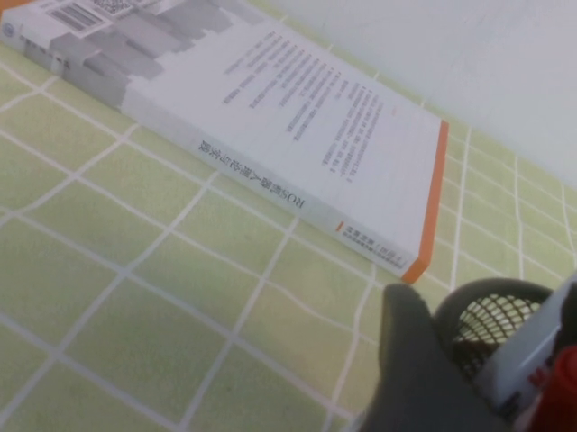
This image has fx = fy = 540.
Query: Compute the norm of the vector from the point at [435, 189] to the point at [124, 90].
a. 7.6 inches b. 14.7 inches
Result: a
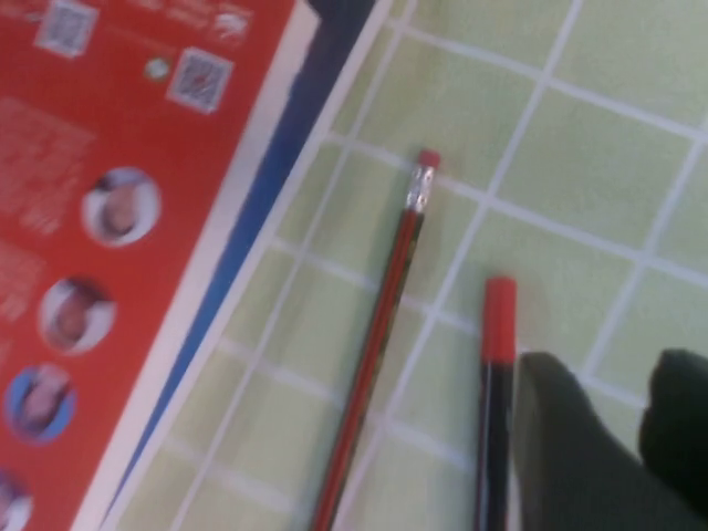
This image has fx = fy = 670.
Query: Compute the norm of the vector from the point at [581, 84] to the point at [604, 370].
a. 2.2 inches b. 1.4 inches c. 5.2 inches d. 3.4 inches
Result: d
